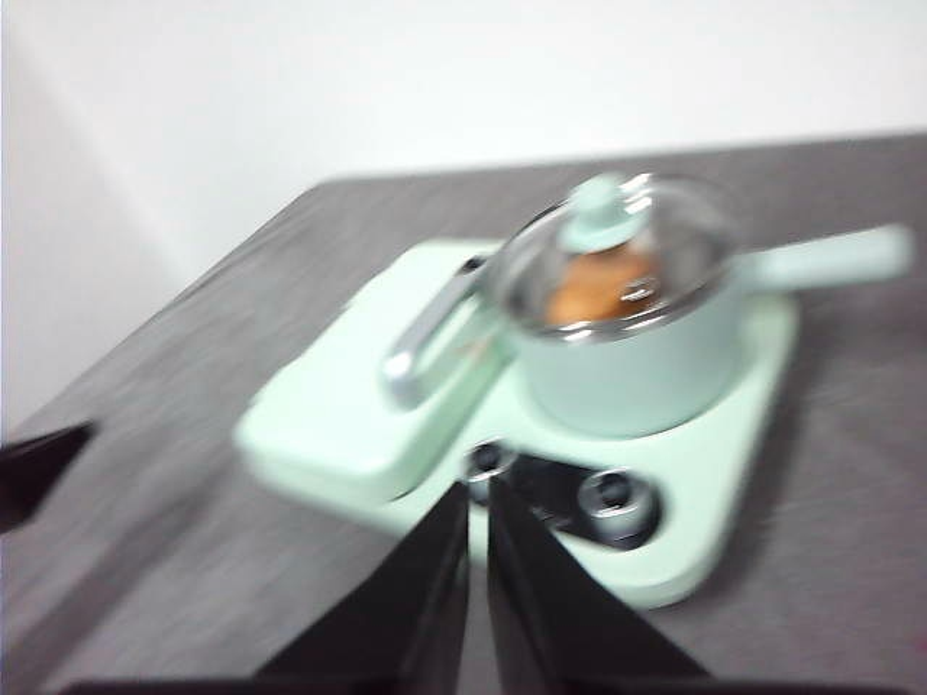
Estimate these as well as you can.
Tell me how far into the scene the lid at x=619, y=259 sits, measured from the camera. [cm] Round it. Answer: About 39 cm.
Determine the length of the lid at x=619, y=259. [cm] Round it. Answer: About 15 cm.
